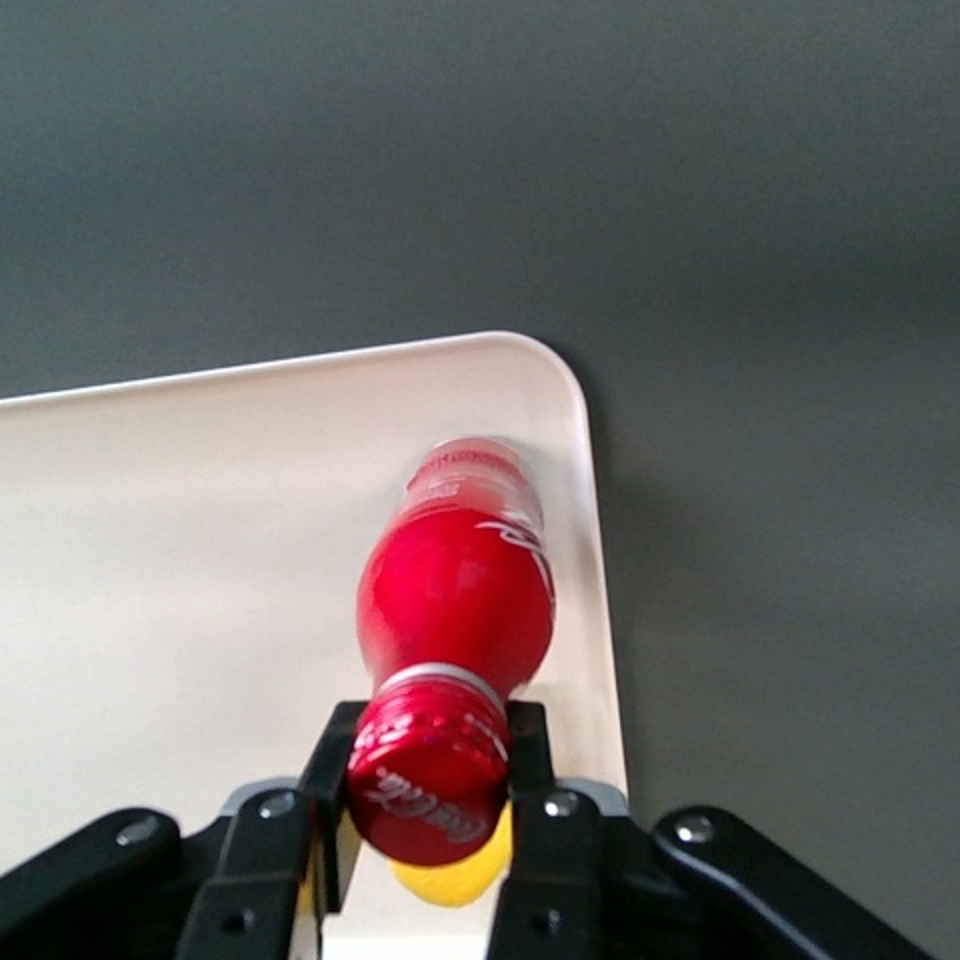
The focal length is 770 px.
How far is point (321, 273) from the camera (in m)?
0.31
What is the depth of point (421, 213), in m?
0.30
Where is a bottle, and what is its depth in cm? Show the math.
Pixel: (453, 603)
Edges: (362, 648), (542, 657)
Size in the image = sqrt((542 - 362)^2 + (657 - 648)^2) = 180 px
Real size ≈ 3.8 cm
Distance = focal length * real size / size in the image = 770 * 3.8 / 180 = 16.3 cm
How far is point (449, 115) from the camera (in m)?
0.29
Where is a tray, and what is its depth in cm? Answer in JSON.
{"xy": [111, 581], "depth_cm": 33.2}
